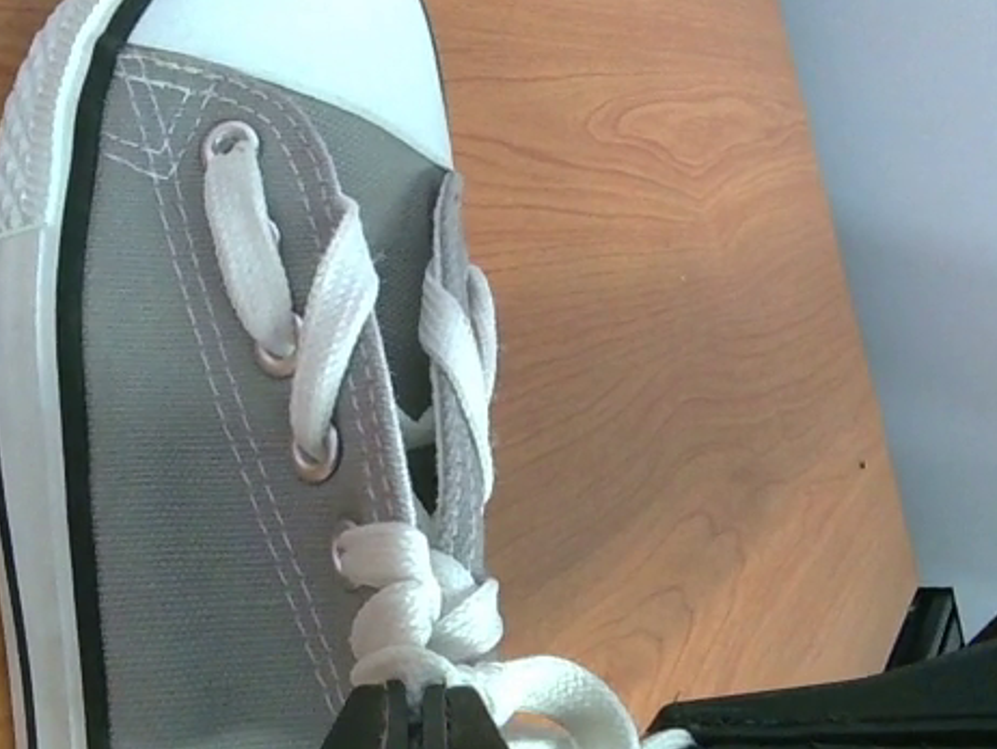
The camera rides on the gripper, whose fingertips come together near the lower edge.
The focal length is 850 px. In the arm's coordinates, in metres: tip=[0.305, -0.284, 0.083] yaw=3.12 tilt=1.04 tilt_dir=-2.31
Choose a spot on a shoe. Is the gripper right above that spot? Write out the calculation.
Shoe: at (238, 316)
Going straight down, the gripper lands at: (201, 723)
Error right in the image ~ -0.001 m
Error up in the image ~ 0.061 m
Image right, in the arm's axes = (cos(yaw), sin(yaw)) = (cos(3.12), sin(3.12)) = (-1.000, 0.022)
Image up, in the arm's axes = (-sin(yaw), cos(yaw)) = (-0.022, -1.000)
Move = error right * image right + error up * image up = -0.001 * (-1.000, 0.022) + 0.061 * (-0.022, -1.000) = (0.000, -0.061) m
Goal = tip + move = (0.305, -0.284) + (0.000, -0.061) = (0.305, -0.345) m
Length of the move = sqrt(0.000**2 + (-0.061)**2) = 0.061 m
Lined up (within 0.02 m)? 0.061 >= 0.02, so no
